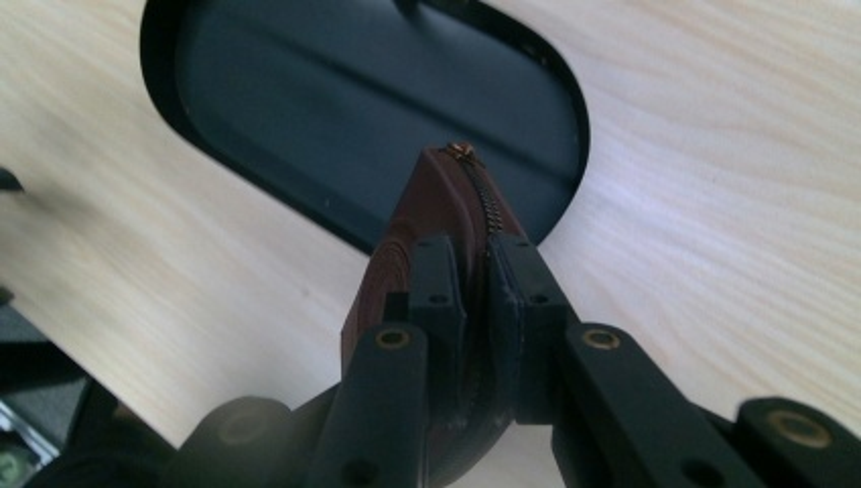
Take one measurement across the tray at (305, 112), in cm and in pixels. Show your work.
True span ~ 27.0 cm
Opposite edges: (173, 127), (587, 127)
Span in the image = 587 - 173 = 414 px
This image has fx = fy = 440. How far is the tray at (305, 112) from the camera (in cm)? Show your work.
Distance = focal length * true span / span in the image = 440 * 27.0 / 414 = 28.7 cm
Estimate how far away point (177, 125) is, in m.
0.30
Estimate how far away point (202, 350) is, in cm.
30.9
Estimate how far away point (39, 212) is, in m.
0.34
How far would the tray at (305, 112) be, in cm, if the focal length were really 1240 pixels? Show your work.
Distance = focal length * true span / span in the image = 1240 * 27.0 / 414 = 80.9 cm
